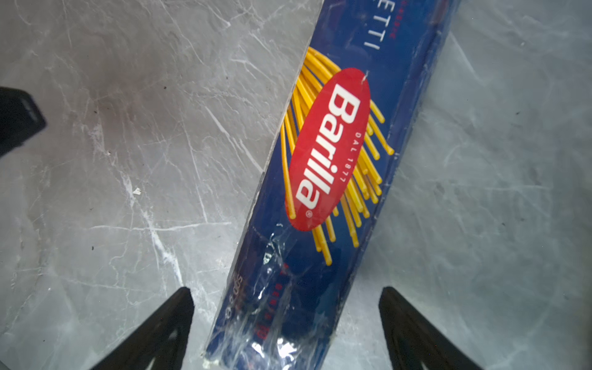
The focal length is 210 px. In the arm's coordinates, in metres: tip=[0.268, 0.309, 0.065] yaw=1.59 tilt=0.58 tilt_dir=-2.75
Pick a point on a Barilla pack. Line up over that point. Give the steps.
Barilla pack: at (336, 144)
Going straight down, the gripper lands at: (292, 286)
Error right in the picture: about 0.023 m
Error up in the picture: about 0.068 m
Picture right, in the arm's axes = (cos(yaw), sin(yaw)) = (cos(1.59), sin(1.59)) = (-0.019, 1.000)
Picture up, in the arm's axes = (-sin(yaw), cos(yaw)) = (-1.000, -0.019)
Move = error right * picture right + error up * picture up = 0.023 * (-0.019, 1.000) + 0.068 * (-1.000, -0.019) = (-0.068, 0.022) m
New position = tip + move = (0.268, 0.309) + (-0.068, 0.022) = (0.200, 0.331) m
Distance to move = sqrt((-0.068)^2 + 0.022^2) = 0.071 m
Lined up before moving (within 0.02 m)? 0.071 >= 0.02, so no
